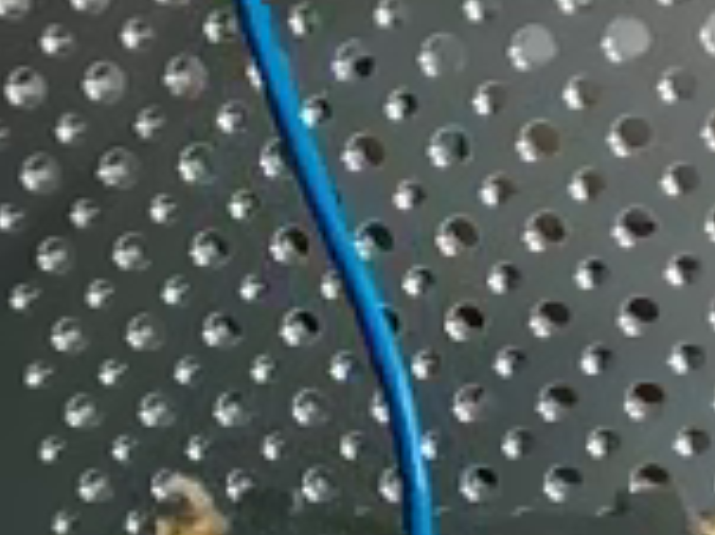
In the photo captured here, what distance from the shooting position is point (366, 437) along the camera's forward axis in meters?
0.341

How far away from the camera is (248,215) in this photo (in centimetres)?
33.7

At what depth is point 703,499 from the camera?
0.322 metres

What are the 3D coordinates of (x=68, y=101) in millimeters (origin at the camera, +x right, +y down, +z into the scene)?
(-67, -38, 341)

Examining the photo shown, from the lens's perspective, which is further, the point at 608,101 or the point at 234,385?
the point at 234,385

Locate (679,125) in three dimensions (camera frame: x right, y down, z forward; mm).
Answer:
(69, -30, 304)

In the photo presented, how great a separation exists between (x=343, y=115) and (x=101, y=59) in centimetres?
5.8

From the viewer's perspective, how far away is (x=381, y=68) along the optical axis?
1.047 ft

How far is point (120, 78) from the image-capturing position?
1.107ft

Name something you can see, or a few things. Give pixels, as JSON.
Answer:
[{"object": "blue cable", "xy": [319, 205]}]

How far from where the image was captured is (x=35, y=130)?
34.5 cm

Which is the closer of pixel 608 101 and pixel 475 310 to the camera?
pixel 608 101

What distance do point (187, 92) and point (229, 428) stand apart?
8.1cm

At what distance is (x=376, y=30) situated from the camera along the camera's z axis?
31.8cm

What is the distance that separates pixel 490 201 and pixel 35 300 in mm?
119

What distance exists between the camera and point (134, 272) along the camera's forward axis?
347 millimetres

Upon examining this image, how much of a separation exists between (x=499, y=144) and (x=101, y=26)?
0.095 meters

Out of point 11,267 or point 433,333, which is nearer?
point 433,333
